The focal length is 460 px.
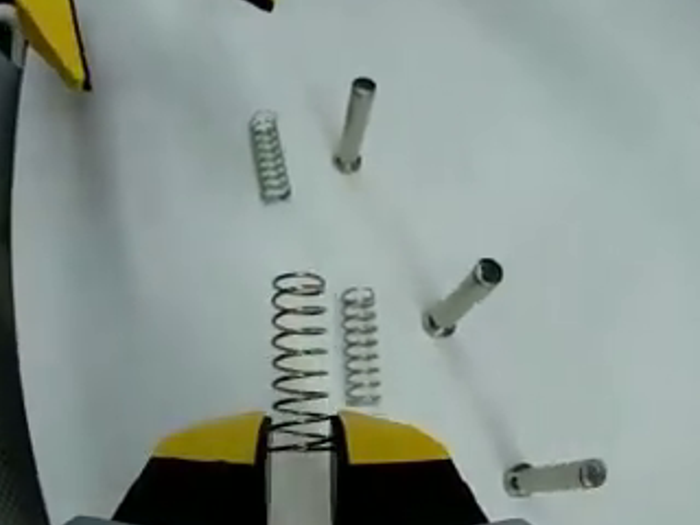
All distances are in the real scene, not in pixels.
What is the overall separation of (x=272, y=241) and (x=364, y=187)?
60 mm

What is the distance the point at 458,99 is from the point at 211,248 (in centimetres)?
19.3

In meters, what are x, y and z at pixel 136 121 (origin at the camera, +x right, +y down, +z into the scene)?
(-0.127, -0.084, 0.248)

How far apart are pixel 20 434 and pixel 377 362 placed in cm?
18.5

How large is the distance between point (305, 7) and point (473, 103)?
15.2 centimetres

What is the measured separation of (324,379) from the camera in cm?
20.0

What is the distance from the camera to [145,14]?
29.8cm

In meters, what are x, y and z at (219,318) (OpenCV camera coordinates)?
(-0.058, 0.026, 0.204)

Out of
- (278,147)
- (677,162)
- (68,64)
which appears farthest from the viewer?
(677,162)

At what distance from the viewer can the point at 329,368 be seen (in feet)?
0.664

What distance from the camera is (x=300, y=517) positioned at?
171mm

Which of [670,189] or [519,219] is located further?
[670,189]

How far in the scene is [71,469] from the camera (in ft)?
0.525

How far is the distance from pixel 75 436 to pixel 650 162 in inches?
16.37

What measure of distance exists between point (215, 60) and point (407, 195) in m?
0.159

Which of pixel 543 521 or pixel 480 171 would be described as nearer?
pixel 543 521

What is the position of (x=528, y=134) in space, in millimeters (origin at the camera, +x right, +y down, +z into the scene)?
(125, -84, 294)

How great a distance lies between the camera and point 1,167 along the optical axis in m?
0.233

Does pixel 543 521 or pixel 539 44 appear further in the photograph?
pixel 539 44

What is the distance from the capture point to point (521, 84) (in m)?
0.319

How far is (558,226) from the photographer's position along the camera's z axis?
0.855 ft

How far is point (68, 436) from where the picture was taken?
166mm

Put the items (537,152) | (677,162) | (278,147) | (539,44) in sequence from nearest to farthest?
1. (278,147)
2. (537,152)
3. (677,162)
4. (539,44)
